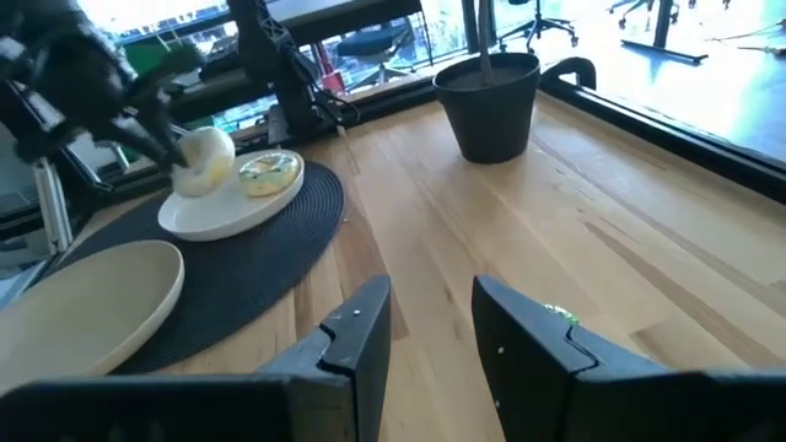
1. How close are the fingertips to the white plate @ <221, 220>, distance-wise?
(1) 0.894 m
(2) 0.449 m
(2) 0.449 m
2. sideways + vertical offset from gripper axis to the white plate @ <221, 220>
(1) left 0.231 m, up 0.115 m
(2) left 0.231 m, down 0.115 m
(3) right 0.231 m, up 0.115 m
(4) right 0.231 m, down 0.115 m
(2) left 0.231 m, down 0.115 m
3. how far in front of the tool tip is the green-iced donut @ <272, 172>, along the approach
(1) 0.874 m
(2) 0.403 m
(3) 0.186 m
(2) 0.403 m
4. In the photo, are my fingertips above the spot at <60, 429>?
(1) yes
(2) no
(1) yes
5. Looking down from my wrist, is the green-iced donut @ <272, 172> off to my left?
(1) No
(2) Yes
(2) Yes
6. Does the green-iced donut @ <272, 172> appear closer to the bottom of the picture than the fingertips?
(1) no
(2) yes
(1) no
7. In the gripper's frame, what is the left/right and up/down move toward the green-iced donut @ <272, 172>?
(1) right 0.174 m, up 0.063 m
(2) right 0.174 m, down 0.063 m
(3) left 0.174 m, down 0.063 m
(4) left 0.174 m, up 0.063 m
(3) left 0.174 m, down 0.063 m
